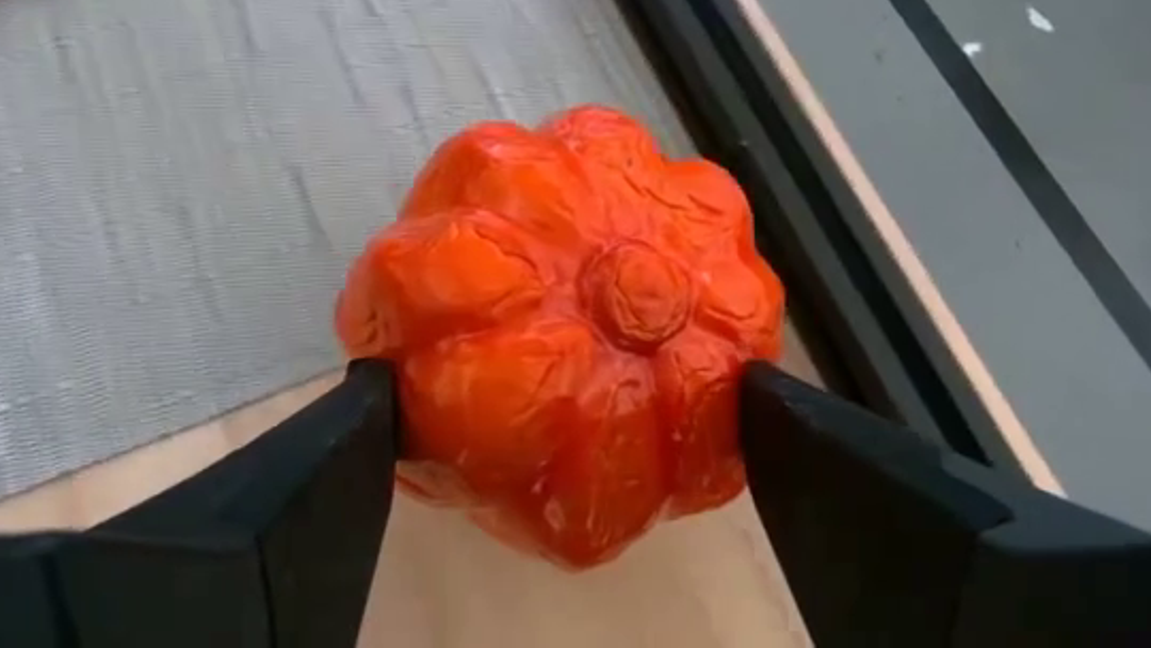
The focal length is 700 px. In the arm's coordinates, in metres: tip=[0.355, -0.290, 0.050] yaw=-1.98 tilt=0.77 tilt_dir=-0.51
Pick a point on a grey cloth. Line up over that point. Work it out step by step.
Grey cloth: at (154, 199)
Where the gripper would land: (578, 386)
Offset right in the image ≈ -0.091 m
Offset up in the image ≈ 0.054 m
Image right, in the arm's axes = (cos(yaw), sin(yaw)) = (cos(-1.98), sin(-1.98)) = (-0.398, -0.917)
Image up, in the arm's axes = (-sin(yaw), cos(yaw)) = (0.917, -0.398)
Move = offset right × image right + offset up × image up = -0.091 × (-0.398, -0.917) + 0.054 × (0.917, -0.398) = (0.086, 0.062) m
New position = tip + move = (0.355, -0.290) + (0.086, 0.062) = (0.441, -0.228) m
Distance to move = √(0.086² + 0.062²) = 0.106 m
Already lined up (within 0.02 m)? 0.106 ≥ 0.02, so no
